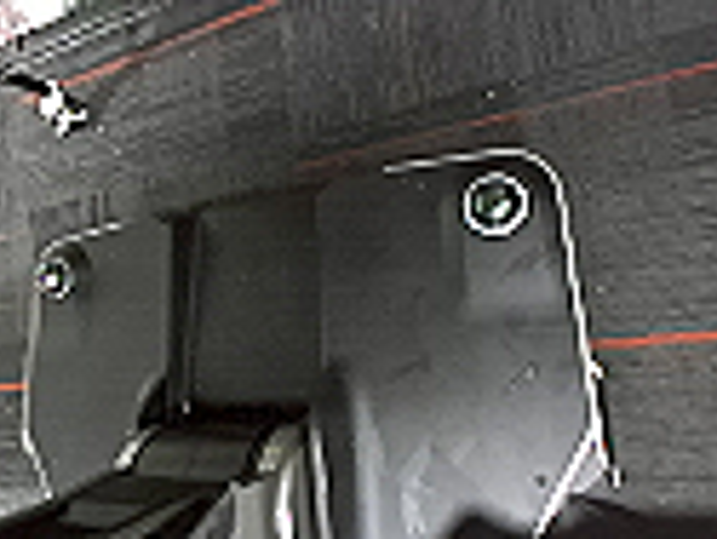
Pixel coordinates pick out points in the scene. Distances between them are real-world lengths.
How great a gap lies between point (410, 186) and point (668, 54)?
1.426 feet

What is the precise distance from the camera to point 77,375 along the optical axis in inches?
23.02

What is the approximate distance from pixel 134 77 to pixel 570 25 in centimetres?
74.8

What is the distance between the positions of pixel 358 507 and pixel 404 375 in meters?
0.13

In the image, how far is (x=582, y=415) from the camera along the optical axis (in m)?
0.42

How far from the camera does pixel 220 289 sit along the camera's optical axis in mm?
582

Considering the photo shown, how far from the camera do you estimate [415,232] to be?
19.06 inches

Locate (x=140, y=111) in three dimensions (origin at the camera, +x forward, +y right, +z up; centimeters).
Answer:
(91.6, -41.3, 29.9)

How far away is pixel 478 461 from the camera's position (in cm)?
43.2

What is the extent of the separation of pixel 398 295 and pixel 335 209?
112 millimetres

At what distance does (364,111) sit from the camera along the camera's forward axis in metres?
0.79

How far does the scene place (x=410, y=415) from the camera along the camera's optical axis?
456 millimetres

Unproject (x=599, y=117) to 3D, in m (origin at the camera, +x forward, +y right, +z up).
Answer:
(0.696, 0.318, 0.202)

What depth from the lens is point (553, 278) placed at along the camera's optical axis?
439 millimetres

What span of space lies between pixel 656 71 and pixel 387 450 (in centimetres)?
59.2

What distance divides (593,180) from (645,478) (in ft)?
1.31

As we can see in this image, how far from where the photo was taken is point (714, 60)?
661 millimetres

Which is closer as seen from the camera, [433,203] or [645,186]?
[433,203]

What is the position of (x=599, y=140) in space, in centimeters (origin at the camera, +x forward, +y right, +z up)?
(69.6, 31.8, 17.1)
